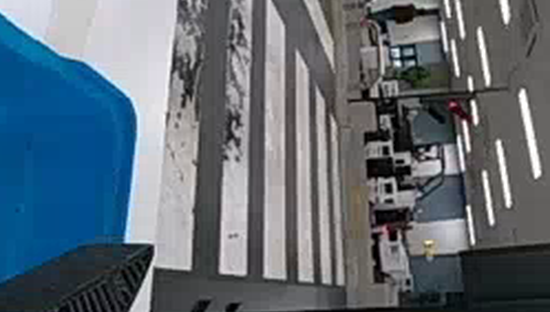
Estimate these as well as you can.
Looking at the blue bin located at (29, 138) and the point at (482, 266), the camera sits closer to the blue bin located at (29, 138).
